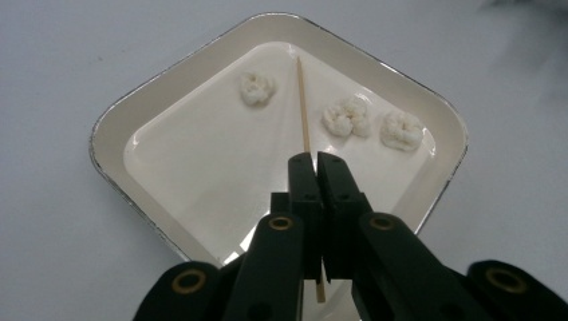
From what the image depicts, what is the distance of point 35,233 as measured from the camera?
5.12 inches

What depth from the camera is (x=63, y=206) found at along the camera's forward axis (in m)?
0.137

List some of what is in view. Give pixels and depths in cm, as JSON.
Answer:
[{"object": "thin wooden skewer", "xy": [303, 100], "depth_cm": 17.6}, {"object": "white tray", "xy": [106, 134], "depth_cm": 14.2}]

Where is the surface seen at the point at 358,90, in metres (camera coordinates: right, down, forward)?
(0.047, -0.045, 0.184)

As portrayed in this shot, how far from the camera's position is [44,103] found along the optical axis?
0.166 m

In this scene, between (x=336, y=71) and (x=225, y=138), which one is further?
(x=336, y=71)

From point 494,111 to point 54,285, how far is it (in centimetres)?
25.5

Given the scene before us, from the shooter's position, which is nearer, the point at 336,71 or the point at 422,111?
the point at 422,111

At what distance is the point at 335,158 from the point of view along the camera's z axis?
0.101 metres

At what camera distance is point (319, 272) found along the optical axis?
80mm

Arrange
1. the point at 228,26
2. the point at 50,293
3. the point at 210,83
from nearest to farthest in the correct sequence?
the point at 50,293
the point at 210,83
the point at 228,26

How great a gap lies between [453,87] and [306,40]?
4.11 inches

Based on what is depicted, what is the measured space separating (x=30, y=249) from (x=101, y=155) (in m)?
0.050

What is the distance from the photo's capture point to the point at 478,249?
0.140 meters

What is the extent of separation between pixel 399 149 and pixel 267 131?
0.247 ft

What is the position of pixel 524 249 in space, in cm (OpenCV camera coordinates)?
(11.8, 4.4, 14.2)

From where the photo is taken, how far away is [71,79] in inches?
6.94

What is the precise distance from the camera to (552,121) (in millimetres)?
185
